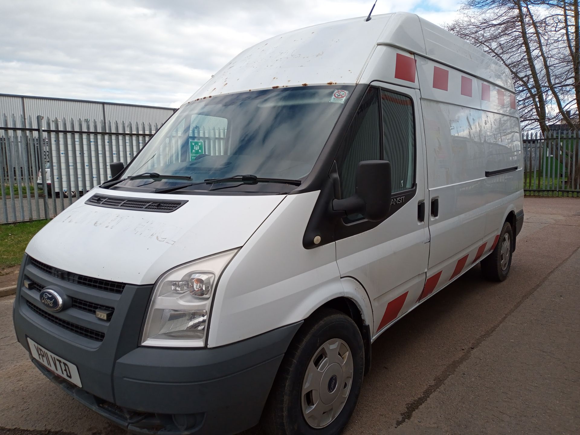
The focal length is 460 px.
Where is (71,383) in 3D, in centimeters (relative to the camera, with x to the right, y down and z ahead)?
(-112, 86, 236)

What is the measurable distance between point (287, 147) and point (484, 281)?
4.39 metres

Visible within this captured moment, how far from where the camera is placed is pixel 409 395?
324cm

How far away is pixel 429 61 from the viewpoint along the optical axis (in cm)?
376

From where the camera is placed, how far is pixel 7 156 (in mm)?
9086

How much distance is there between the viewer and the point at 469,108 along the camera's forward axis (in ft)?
14.9

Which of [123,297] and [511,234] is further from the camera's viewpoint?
[511,234]

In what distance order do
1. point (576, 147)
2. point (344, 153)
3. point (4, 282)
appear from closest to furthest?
point (344, 153), point (4, 282), point (576, 147)

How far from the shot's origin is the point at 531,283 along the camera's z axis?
596cm

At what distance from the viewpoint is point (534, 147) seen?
16.8 metres

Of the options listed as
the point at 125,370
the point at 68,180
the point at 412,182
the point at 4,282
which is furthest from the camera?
the point at 68,180

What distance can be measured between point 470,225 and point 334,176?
2.50m

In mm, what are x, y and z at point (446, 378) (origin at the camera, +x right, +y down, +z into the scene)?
(1183, 1222, 3467)

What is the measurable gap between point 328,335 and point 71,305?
1.36 metres

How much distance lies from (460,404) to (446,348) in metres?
0.94

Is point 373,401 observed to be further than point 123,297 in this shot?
Yes

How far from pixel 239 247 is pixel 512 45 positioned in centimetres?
2156

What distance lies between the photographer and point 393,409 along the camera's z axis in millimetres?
3055

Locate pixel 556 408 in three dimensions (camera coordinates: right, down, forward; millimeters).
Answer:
(1781, 1277, 3057)

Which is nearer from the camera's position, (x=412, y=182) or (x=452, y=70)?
(x=412, y=182)

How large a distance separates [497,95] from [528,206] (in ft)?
32.0

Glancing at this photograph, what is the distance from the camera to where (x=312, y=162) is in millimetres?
2639

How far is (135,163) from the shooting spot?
3.55 metres
